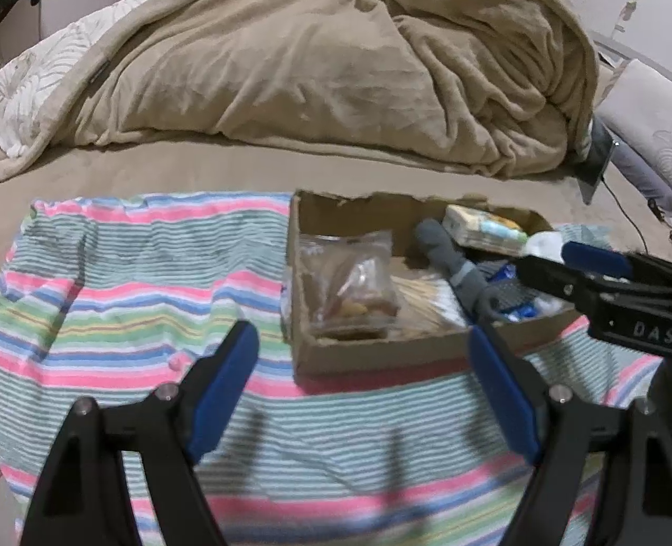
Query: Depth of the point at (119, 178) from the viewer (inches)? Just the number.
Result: 13.1
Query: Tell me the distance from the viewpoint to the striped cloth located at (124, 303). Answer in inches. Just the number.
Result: 8.9
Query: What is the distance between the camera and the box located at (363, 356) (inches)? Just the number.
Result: 7.3
